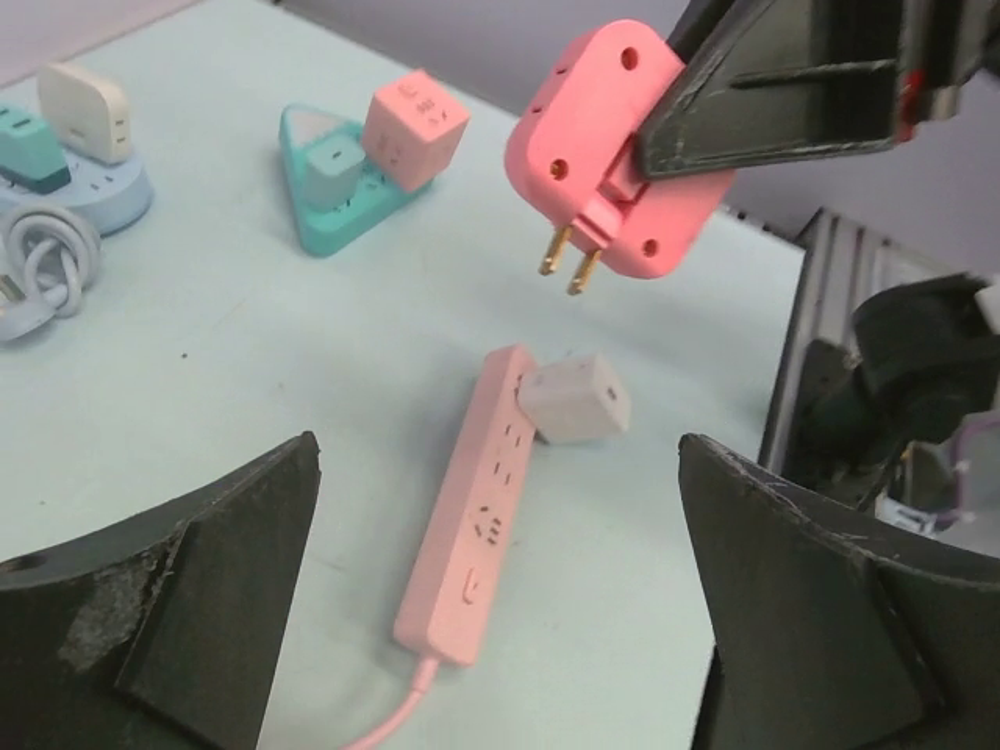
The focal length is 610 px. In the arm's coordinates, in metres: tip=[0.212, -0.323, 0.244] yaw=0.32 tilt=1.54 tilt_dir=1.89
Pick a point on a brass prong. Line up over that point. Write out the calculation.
Brass prong: pixel (560, 238)
Where the gripper would land: (425, 656)
Gap right in the picture ≈ 0.018 m
Gap up in the picture ≈ 0.072 m
Picture right, in the arm's axes = (cos(yaw), sin(yaw)) = (cos(0.32), sin(0.32)) = (0.949, 0.315)
Picture up, in the arm's axes = (-sin(yaw), cos(yaw)) = (-0.315, 0.949)
Move = gap right × picture right + gap up × picture up = 0.018 × (0.949, 0.315) + 0.072 × (-0.315, 0.949) = (-0.006, 0.074) m
New position = tip + move = (0.212, -0.323) + (-0.006, 0.074) = (0.206, -0.249) m
Length of the move = √((-0.006)² + 0.074²) = 0.074 m
Lined up already (within 0.02 m)? 0.074 ≥ 0.02, so no
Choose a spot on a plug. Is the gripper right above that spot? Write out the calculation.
Plug: pixel (567, 157)
Where the gripper would land: (425, 656)
Gap right in the picture ≈ 0.013 m
Gap up in the picture ≈ 0.078 m
Picture right, in the arm's axes = (cos(yaw), sin(yaw)) = (cos(0.32), sin(0.32)) = (0.949, 0.315)
Picture up, in the arm's axes = (-sin(yaw), cos(yaw)) = (-0.315, 0.949)
Move = gap right × picture right + gap up × picture up = 0.013 × (0.949, 0.315) + 0.078 × (-0.315, 0.949) = (-0.012, 0.078) m
New position = tip + move = (0.212, -0.323) + (-0.012, 0.078) = (0.200, -0.245) m
Length of the move = √((-0.012)² + 0.078²) = 0.079 m
Lined up (within 0.02 m)? 0.079 ≥ 0.02, so no
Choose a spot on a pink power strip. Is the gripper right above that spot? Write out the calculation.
Pink power strip: pixel (446, 605)
Where the gripper would land: (425, 656)
Gap right in the picture ≈ 0.008 m
Gap up in the picture ≈ 0.023 m
Picture right, in the arm's axes = (cos(yaw), sin(yaw)) = (cos(0.32), sin(0.32)) = (0.949, 0.315)
Picture up, in the arm's axes = (-sin(yaw), cos(yaw)) = (-0.315, 0.949)
Move = gap right × picture right + gap up × picture up = 0.008 × (0.949, 0.315) + 0.023 × (-0.315, 0.949) = (0.000, 0.024) m
New position = tip + move = (0.212, -0.323) + (0.000, 0.024) = (0.212, -0.299) m
Length of the move = √(0.000² + 0.024²) = 0.024 m
Lined up (within 0.02 m)? 0.024 ≥ 0.02, so no
